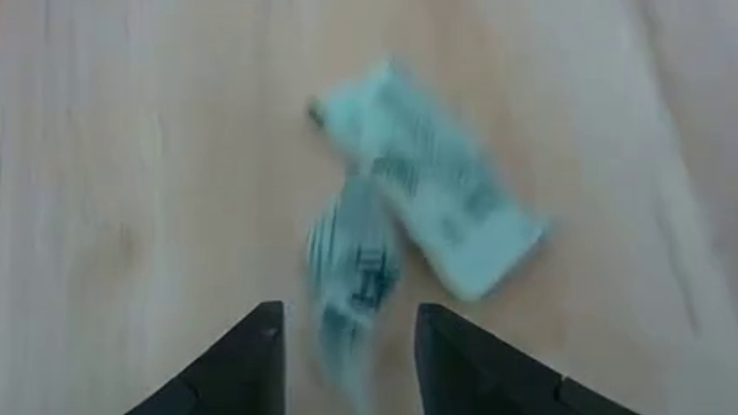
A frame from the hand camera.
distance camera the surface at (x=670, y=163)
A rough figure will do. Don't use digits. one hundred sixty millimetres
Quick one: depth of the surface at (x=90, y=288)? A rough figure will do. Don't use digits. one hundred eighteen millimetres
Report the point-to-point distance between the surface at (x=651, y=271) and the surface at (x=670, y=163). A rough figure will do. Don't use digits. thirty-two millimetres
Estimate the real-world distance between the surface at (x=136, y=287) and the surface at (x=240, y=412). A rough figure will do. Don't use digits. sixty-seven millimetres
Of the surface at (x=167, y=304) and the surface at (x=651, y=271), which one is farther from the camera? the surface at (x=651, y=271)
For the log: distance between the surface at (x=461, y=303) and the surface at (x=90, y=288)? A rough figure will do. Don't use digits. eighty-two millimetres
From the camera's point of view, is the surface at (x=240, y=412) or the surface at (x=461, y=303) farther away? the surface at (x=461, y=303)
